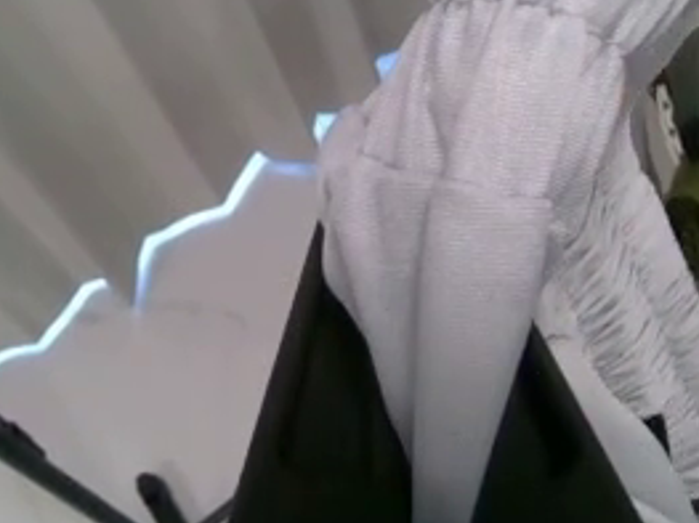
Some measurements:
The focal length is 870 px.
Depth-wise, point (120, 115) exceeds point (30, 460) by 0.55 meters.
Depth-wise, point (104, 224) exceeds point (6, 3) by 0.33 meters.
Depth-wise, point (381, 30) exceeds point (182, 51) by 0.22 meters.
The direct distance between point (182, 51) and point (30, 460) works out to 0.76 meters.
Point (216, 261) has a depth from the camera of 1.55 meters.
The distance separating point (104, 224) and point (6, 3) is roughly 0.44 meters.
